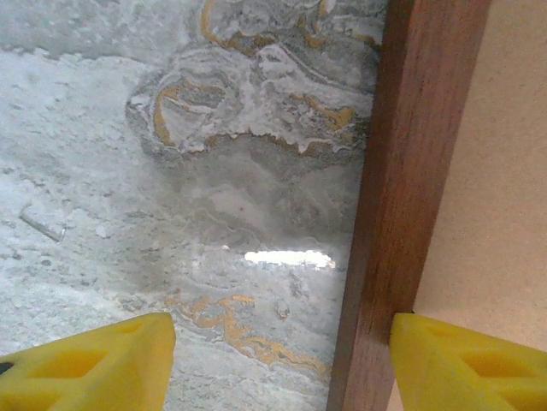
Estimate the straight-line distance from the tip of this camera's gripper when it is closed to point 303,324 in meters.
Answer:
0.02

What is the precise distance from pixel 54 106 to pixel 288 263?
7.4cm

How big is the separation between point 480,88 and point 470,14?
0.071 feet

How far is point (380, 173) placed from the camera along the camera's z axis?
8.0 centimetres

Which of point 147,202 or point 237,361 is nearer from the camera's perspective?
point 147,202

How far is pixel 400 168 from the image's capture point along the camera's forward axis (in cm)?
7.8

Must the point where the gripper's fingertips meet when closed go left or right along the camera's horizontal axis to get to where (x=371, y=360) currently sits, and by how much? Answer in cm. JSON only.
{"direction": "right", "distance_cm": 2.7}

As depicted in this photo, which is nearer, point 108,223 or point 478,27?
point 478,27

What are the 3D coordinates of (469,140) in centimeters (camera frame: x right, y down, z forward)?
(5.0, -1.7, 8.7)

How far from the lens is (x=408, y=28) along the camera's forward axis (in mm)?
68

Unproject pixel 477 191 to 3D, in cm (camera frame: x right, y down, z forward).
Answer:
(5.6, -0.4, 9.3)

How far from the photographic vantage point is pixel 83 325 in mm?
108

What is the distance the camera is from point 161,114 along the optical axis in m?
0.08

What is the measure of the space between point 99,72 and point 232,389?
11.0cm

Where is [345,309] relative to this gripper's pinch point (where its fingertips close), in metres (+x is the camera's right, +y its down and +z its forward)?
(0.020, -0.003, 0.011)

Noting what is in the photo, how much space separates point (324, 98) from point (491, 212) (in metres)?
0.06

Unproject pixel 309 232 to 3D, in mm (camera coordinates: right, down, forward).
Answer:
(9, 8, 97)

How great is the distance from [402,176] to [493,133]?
0.03m

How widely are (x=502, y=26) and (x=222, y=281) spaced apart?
0.10 metres

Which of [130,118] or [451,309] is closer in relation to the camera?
[130,118]

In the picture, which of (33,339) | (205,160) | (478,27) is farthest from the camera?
(33,339)

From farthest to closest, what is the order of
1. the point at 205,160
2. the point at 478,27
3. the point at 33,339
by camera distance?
the point at 33,339 → the point at 205,160 → the point at 478,27

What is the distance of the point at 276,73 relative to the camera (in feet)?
0.26

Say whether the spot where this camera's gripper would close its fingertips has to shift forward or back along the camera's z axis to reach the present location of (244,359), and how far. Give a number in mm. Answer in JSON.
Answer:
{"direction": "forward", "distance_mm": 23}

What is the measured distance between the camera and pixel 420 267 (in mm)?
88

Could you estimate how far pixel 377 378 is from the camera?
4.03 inches

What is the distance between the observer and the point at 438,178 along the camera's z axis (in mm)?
79
